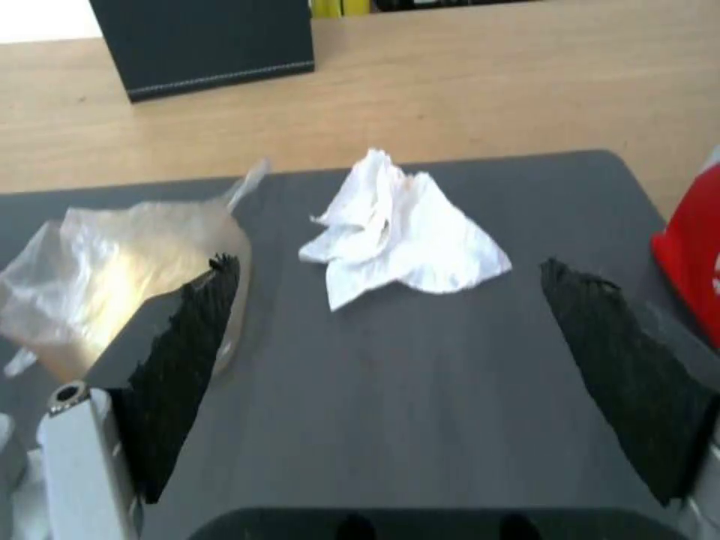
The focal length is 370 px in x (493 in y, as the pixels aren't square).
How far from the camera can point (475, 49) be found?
16.65 inches

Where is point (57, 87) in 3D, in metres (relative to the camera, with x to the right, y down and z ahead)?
(-0.349, -0.155, 0.416)

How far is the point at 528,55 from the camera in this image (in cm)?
41.3

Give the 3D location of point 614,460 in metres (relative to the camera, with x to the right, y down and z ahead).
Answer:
(0.121, 0.069, 0.174)

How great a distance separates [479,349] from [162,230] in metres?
0.175

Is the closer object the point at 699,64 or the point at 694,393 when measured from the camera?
the point at 694,393

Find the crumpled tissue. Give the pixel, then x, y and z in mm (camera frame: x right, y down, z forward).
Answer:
(401, 244), at (24, -11, 224)

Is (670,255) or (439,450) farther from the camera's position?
(670,255)

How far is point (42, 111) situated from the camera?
0.385 m

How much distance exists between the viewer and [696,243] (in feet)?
0.650

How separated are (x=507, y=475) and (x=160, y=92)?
413 millimetres

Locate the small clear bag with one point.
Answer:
(120, 285)

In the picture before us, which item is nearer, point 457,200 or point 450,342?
point 450,342

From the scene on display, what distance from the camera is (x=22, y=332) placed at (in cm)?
17.1

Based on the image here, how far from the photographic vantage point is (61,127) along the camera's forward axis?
0.365 m

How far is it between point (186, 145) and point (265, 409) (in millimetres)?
229

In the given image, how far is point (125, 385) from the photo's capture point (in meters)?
0.068

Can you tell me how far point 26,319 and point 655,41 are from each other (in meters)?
0.601

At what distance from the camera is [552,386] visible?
194mm
